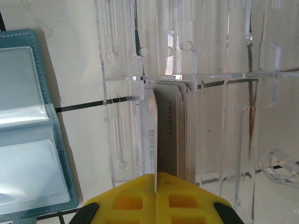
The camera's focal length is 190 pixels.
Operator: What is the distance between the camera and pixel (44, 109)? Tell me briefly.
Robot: The camera sees pixel (44, 109) at a depth of 152 millimetres.
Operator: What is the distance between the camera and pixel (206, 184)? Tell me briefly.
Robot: The camera sees pixel (206, 184) at a depth of 190 millimetres.
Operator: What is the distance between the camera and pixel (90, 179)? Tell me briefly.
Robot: The camera sees pixel (90, 179) at a depth of 173 millimetres.
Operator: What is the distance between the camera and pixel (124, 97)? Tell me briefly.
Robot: The camera sees pixel (124, 97) at a depth of 161 millimetres.
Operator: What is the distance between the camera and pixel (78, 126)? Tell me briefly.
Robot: The camera sees pixel (78, 126) at a depth of 162 millimetres.
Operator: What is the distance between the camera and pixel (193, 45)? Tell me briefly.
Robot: The camera sees pixel (193, 45) at a depth of 159 millimetres.
